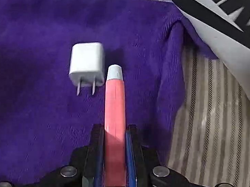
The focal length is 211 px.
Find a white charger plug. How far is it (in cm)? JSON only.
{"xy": [87, 63], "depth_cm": 16.6}
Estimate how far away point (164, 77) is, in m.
0.155
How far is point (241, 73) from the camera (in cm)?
14.3
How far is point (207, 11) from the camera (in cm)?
14.4
